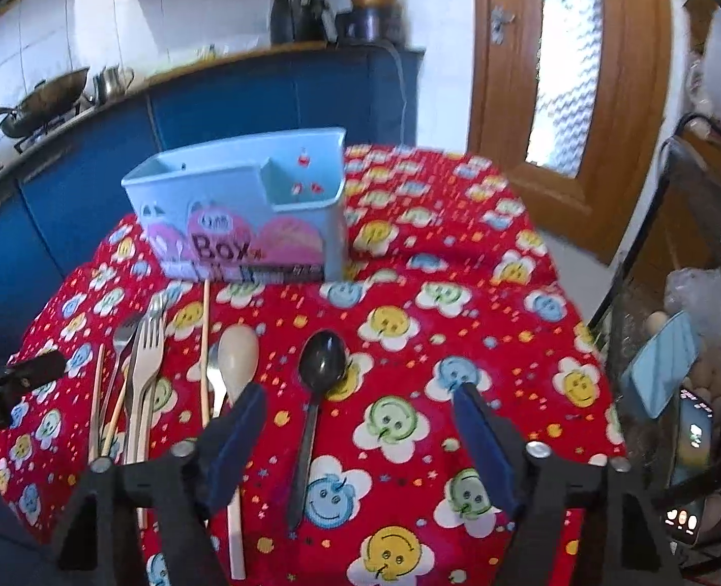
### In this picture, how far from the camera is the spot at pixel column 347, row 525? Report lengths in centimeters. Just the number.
11.9

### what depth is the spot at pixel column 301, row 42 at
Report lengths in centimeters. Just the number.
90.3

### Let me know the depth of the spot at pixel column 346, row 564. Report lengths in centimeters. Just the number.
10.4

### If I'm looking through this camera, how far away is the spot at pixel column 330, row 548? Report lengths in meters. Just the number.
0.111

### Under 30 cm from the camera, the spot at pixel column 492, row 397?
yes

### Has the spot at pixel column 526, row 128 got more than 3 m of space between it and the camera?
no

